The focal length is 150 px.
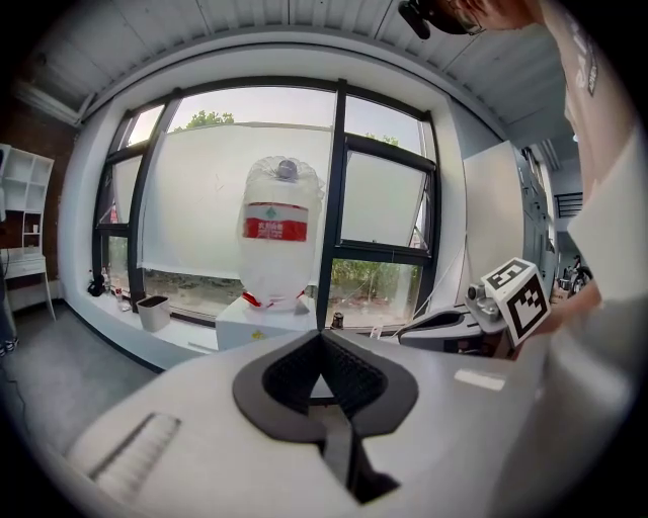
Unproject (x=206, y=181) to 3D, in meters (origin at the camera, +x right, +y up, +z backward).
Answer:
(-0.889, 0.584, -0.931)

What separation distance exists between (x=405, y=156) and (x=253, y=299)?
1.466 metres

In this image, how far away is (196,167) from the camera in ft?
2.965

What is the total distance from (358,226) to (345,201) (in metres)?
0.213

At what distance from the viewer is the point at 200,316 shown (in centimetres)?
97.9

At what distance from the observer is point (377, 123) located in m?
1.072

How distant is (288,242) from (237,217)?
825 mm

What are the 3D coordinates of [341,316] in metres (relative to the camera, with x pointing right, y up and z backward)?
(0.130, -0.397, -0.994)

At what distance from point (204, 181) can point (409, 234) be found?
1.761 meters

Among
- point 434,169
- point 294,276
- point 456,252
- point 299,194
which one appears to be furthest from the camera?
point 434,169

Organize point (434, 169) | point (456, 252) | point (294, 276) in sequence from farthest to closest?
point (434, 169) > point (456, 252) > point (294, 276)

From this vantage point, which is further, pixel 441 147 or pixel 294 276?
pixel 441 147

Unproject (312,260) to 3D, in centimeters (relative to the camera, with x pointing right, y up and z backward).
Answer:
(-3.4, -0.9, -50.9)

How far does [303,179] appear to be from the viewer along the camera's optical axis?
0.409 m

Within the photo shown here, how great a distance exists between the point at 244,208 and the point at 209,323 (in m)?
1.057

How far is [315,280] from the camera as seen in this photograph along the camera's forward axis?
108.5 centimetres

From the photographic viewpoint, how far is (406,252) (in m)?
1.107

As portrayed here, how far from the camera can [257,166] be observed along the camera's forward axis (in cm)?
39.0

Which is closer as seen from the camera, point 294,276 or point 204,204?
point 294,276

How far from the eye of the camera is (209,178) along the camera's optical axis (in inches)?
36.72

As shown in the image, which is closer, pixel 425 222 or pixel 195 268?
pixel 195 268

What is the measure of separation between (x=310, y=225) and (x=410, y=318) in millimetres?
1398

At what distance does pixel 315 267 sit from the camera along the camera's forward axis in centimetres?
108.5
